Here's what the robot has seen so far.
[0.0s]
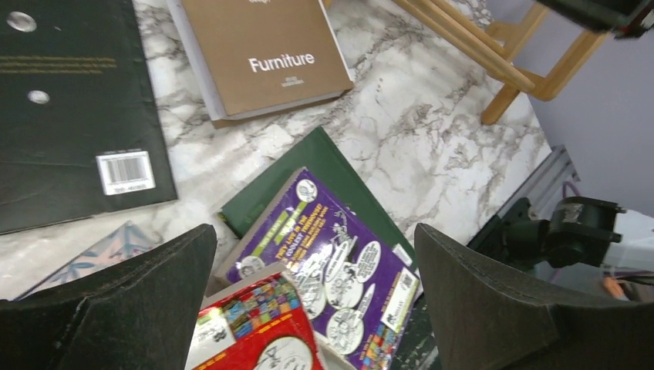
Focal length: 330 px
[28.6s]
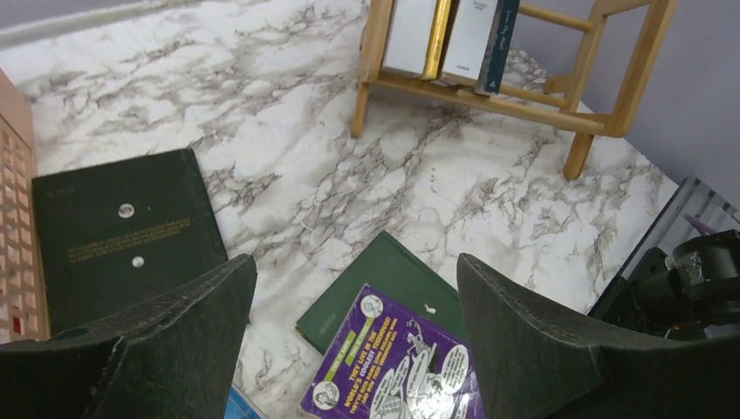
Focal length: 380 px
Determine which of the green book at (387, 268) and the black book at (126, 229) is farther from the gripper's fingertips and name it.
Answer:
the black book
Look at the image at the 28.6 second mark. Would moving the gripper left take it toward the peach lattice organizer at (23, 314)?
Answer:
yes
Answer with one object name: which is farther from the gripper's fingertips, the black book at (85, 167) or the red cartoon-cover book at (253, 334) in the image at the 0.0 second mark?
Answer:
the black book
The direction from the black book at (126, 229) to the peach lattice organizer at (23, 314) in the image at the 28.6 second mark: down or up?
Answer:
down
